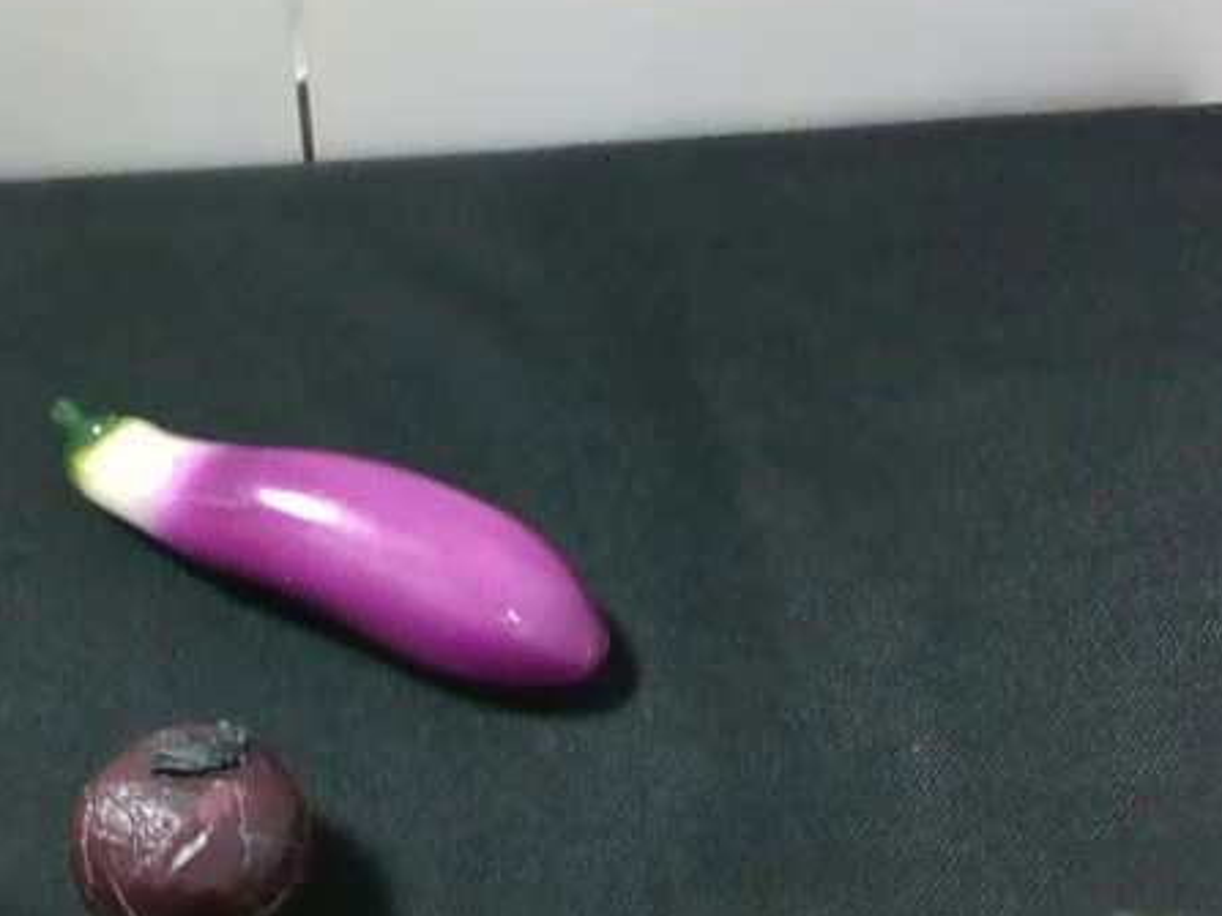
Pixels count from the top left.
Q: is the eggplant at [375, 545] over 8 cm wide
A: no
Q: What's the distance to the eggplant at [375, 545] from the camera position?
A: 46.0 cm
